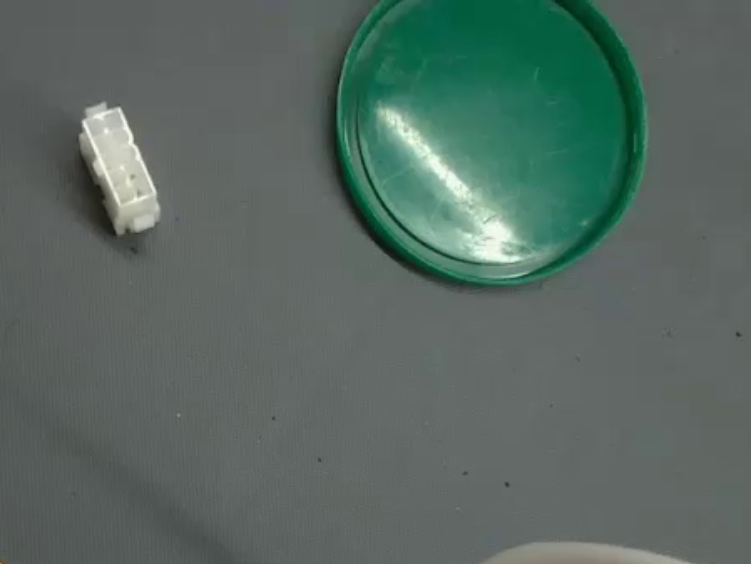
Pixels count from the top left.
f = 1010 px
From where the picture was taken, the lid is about 27.2 cm away.
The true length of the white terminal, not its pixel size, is 3.2 cm.
